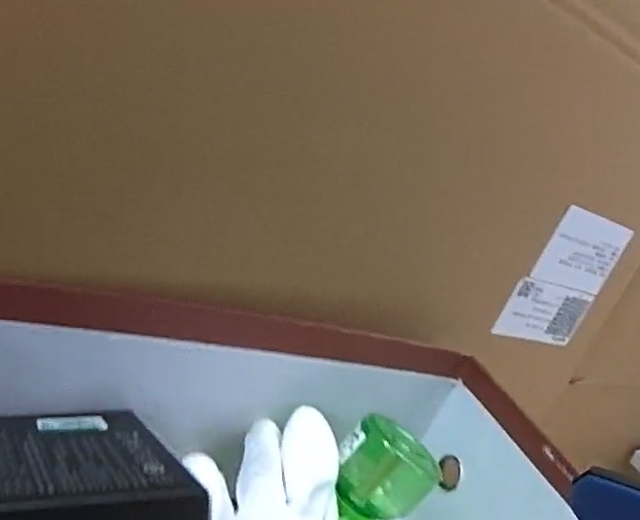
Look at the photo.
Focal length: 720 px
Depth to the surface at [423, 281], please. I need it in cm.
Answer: 37.0 centimeters, roughly.
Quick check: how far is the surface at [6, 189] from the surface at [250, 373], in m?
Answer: Just about 0.140 meters.
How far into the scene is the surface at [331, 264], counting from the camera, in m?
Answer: 0.337 meters, roughly.
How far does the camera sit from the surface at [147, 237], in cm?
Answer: 28.5 centimeters from the camera.
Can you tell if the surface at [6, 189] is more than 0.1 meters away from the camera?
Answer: Yep.
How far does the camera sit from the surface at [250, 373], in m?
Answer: About 0.327 meters from the camera.
